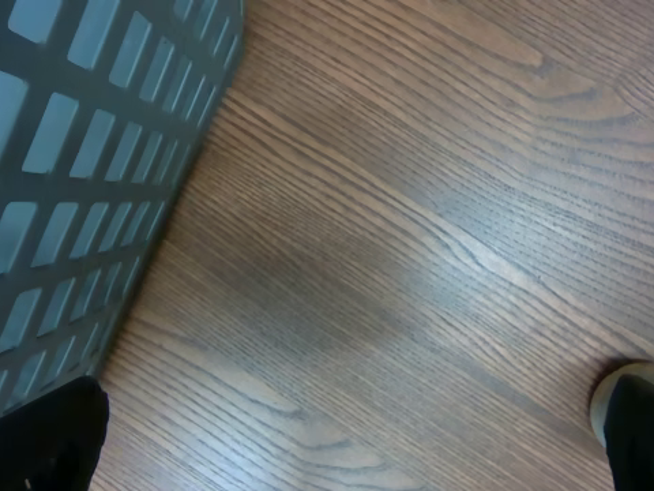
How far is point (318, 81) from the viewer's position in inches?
11.55

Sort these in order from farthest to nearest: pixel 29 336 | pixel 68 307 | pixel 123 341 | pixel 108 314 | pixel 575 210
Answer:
pixel 123 341 > pixel 575 210 > pixel 108 314 > pixel 68 307 > pixel 29 336

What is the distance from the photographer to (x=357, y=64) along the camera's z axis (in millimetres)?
290

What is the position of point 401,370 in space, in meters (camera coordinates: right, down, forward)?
(0.050, 0.084, 0.298)

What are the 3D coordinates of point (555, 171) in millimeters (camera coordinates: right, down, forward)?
(147, -48, 280)

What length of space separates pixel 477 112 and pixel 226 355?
235 millimetres

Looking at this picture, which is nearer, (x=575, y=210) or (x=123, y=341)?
(x=575, y=210)

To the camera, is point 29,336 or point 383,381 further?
point 383,381

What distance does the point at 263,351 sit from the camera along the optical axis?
1.008ft

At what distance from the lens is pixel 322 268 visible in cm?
30.0

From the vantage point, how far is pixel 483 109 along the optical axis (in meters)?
0.28

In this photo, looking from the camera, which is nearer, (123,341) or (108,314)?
(108,314)

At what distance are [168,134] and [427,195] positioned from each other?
0.529ft

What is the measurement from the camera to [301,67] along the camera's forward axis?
0.29m

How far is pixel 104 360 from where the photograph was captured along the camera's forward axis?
0.999 feet

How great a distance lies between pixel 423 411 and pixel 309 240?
13.9cm

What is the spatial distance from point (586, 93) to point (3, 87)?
301mm

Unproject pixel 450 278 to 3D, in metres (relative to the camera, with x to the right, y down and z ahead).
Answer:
(0.082, 0.022, 0.291)

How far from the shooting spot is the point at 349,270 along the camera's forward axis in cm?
29.8

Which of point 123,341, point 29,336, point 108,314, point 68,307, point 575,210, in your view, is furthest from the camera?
point 123,341

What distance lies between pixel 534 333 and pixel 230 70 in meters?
0.26

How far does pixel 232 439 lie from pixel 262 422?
0.03 metres

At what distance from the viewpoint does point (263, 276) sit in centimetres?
30.4
